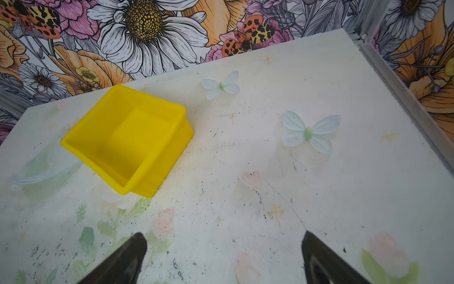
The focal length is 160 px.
Q: How far forward along the gripper's axis does the bin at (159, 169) sit relative to the gripper's fingertips (cm)? Number only.
A: 19.4
Q: is the bin left of the jaws
A: Yes.
